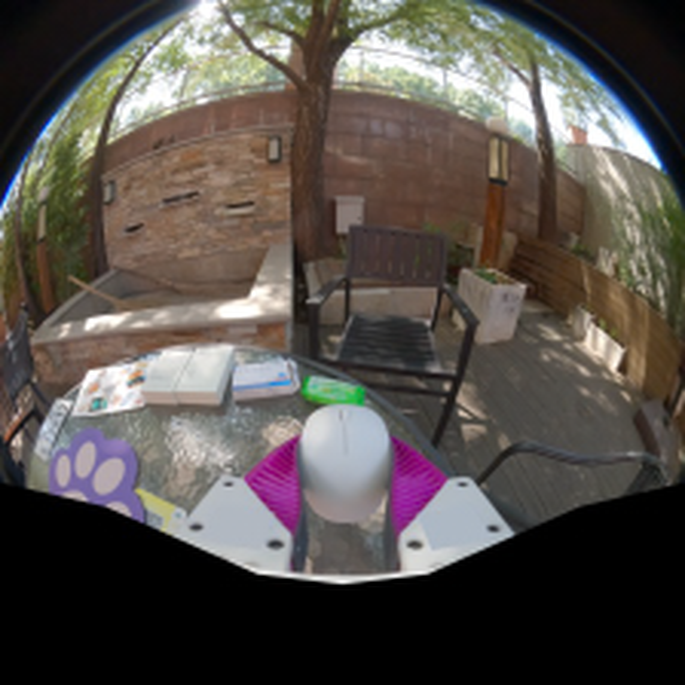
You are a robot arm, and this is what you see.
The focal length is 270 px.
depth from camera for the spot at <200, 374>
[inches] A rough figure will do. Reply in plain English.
In this image, the depth of the spot at <200, 374> is roughly 15 in.
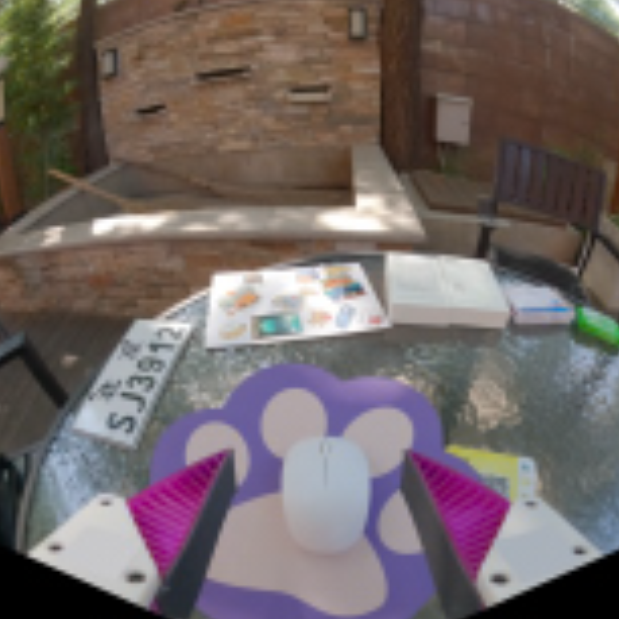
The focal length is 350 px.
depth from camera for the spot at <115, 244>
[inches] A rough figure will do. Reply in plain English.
In this image, the depth of the spot at <115, 244> is roughly 54 in.
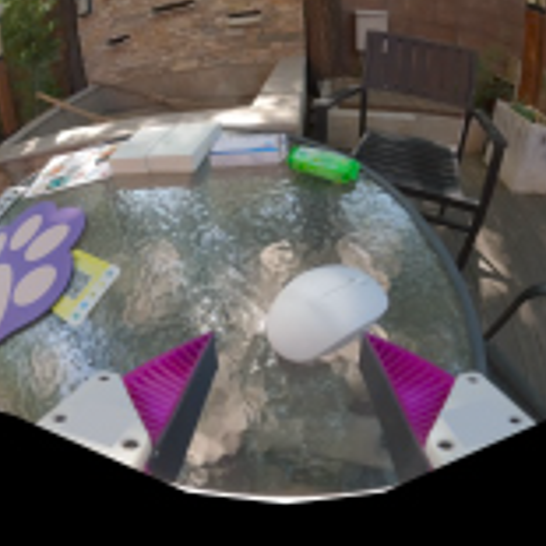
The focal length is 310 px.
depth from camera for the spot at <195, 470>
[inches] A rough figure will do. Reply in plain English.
In this image, the depth of the spot at <195, 470> is roughly 6 in.
